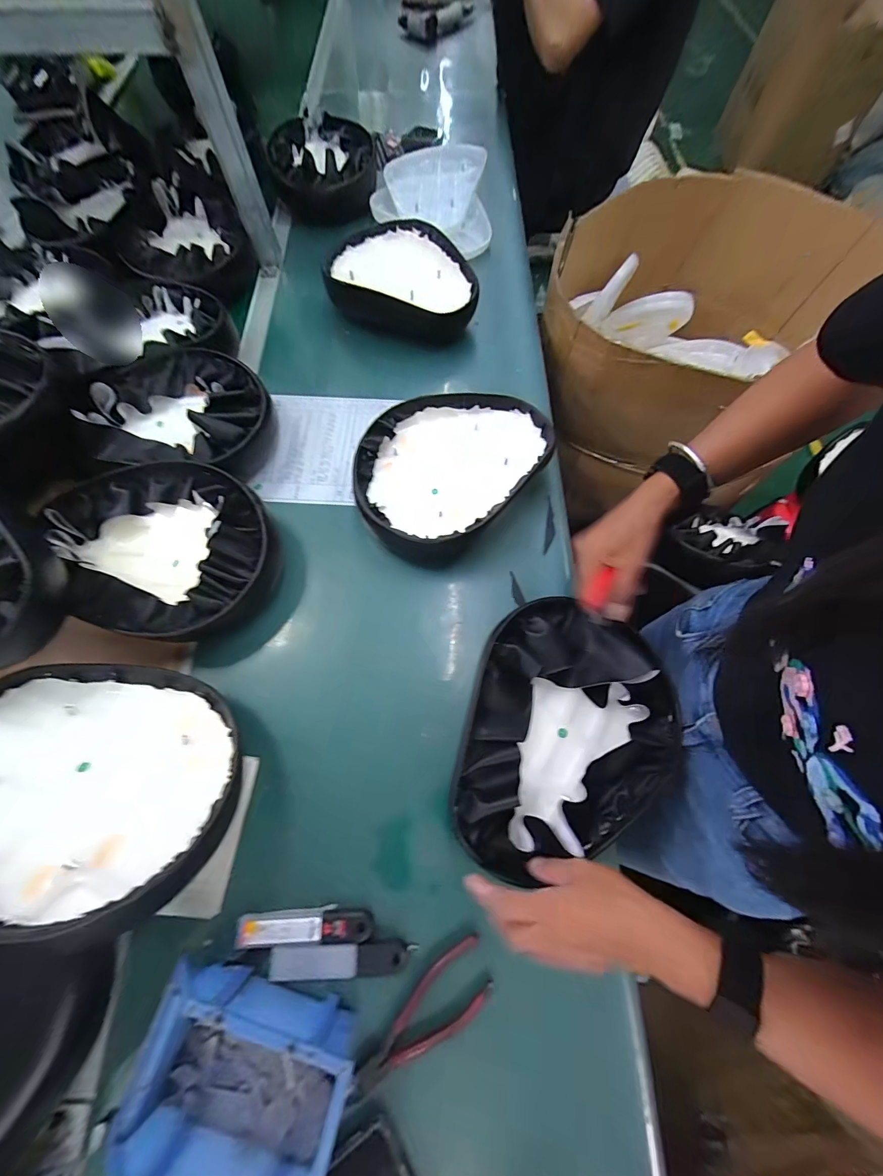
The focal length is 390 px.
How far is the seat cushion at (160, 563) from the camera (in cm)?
49.1
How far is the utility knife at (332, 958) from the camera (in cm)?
37.7
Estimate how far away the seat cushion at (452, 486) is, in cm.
55.4
